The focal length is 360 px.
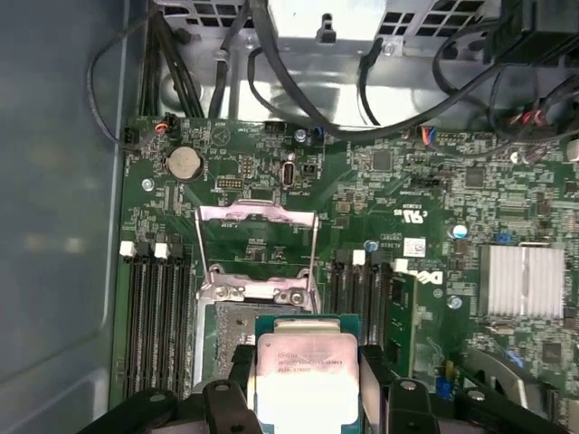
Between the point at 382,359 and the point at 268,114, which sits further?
the point at 268,114

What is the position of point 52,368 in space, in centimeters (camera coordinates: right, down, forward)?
(-11.4, 7.1, 17.1)

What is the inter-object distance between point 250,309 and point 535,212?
0.612 feet

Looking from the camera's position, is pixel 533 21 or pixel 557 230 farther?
pixel 557 230

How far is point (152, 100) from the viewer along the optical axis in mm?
242

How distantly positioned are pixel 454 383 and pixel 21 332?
0.219 m

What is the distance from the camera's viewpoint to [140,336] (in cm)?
22.1

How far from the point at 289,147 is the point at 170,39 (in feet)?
0.353

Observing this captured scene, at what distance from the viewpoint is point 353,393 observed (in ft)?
0.494

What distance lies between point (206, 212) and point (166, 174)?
3.6cm

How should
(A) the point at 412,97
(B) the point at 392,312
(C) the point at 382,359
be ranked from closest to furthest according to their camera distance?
(C) the point at 382,359, (B) the point at 392,312, (A) the point at 412,97

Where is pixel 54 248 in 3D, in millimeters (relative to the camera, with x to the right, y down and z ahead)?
(-110, 13, 168)

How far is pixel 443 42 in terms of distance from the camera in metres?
0.235

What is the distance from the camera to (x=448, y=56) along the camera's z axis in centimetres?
24.0

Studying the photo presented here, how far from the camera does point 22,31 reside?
0.451ft

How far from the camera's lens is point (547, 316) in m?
0.208

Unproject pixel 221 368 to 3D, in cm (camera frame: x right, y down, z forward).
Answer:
(-4.0, 9.0, 21.8)

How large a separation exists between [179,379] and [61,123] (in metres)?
0.158

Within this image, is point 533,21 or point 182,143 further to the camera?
point 182,143

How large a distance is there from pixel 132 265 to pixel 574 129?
28.4 cm

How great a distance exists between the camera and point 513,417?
0.313 ft

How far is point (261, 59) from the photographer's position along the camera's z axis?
24.1 cm

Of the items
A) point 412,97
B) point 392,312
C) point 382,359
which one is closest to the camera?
point 382,359
